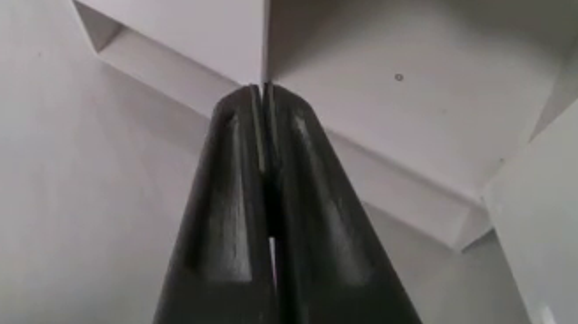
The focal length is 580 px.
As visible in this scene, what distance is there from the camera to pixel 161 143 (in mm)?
760

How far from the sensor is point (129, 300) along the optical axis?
68.4 centimetres

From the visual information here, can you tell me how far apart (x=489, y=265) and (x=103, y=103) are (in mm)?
540

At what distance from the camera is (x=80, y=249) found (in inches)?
27.58

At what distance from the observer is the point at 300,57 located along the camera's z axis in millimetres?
667

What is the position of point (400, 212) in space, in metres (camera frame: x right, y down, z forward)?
(0.133, 0.060, 0.730)

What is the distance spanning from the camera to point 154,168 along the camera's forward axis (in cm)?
74.9

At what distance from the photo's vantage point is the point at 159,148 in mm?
759

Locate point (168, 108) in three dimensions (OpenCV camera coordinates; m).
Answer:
(-0.166, -0.074, 0.766)

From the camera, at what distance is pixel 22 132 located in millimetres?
757

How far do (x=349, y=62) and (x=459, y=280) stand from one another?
0.29 m

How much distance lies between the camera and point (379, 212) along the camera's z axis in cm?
73.8

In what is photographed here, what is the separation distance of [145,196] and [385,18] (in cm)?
37.0

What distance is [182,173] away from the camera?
0.74 meters

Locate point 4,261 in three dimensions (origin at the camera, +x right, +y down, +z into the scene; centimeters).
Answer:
(-36.0, 12.6, 69.1)

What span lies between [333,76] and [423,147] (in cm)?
12.4

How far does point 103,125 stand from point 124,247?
0.18 meters

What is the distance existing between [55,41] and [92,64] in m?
0.08
